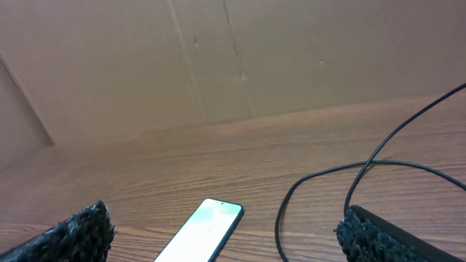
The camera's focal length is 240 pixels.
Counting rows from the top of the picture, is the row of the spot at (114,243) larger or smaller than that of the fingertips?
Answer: Larger.
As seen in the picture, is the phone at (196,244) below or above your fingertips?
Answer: Below.
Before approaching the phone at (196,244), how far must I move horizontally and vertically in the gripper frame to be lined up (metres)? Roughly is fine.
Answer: Left by 0.05 metres and down by 0.20 metres.
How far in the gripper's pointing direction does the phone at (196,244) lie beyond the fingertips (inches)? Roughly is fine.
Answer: Approximately 6 inches.
